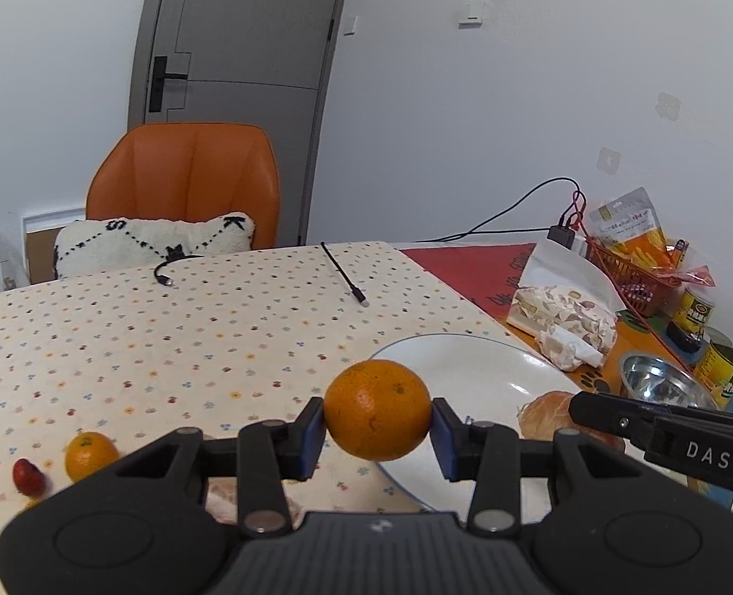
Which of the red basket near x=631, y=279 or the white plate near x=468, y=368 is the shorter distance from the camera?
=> the white plate
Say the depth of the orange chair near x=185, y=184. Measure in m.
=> 0.840 m
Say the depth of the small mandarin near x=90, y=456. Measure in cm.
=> 17.7 cm
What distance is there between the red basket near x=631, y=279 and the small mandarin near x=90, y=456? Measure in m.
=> 0.817 m
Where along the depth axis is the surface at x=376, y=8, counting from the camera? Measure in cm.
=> 128.3 cm
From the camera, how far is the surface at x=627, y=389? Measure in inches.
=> 11.8 in
